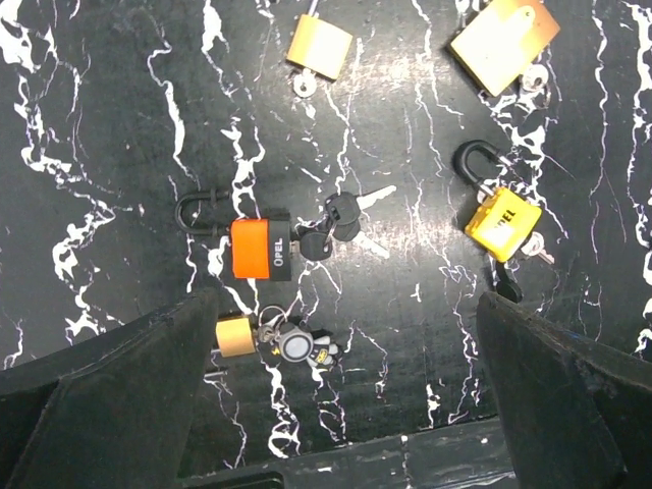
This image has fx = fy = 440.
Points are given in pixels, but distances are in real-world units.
Q1. How much distance lies between the spot at pixel (41, 251) and the spot at pixel (326, 211), point to point?
A1. 206 mm.

Q2. Please compute the straight-line distance between the spot at pixel (118, 212) and the spot at pixel (537, 40).
A2. 319 mm.

Q3. What is the distance between the spot at pixel (237, 178) and the spot at pixel (316, 416), measured point to point?
A3. 209 mm.

Q4. How far into the scene is the spot at pixel (253, 340), counting from the camera?
A4. 341 mm.

